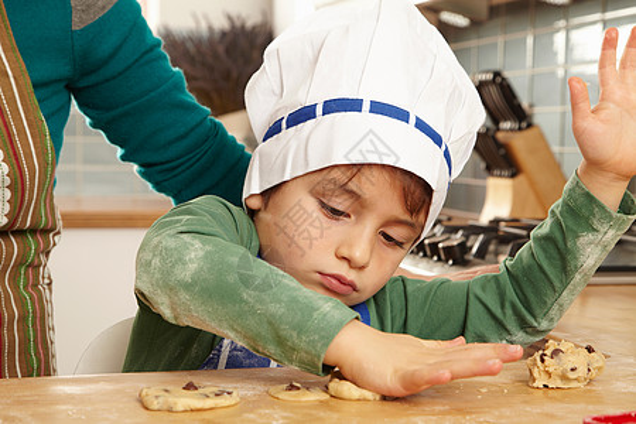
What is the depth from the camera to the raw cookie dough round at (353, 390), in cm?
61.7
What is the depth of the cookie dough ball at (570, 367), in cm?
68.1
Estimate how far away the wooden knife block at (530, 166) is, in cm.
214.3
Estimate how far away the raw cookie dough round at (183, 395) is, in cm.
58.3
